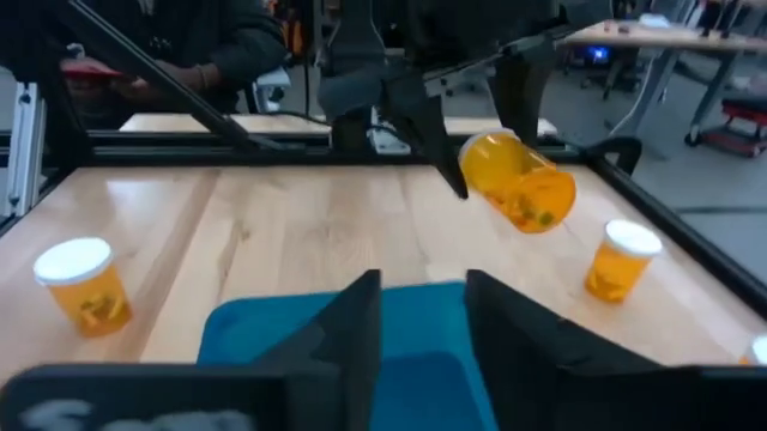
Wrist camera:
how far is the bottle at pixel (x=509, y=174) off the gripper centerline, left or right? Right: 0.059 metres
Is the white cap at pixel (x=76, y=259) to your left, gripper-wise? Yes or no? Yes
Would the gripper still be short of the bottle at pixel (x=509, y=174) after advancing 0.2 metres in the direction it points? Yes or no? No
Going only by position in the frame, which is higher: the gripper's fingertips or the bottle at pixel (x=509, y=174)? The bottle at pixel (x=509, y=174)
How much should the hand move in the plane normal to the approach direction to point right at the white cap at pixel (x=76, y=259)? Left: 0.231 metres / down: 0.068 metres
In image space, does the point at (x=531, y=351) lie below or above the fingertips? Below
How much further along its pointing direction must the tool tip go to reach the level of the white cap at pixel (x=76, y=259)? Approximately 0.149 metres
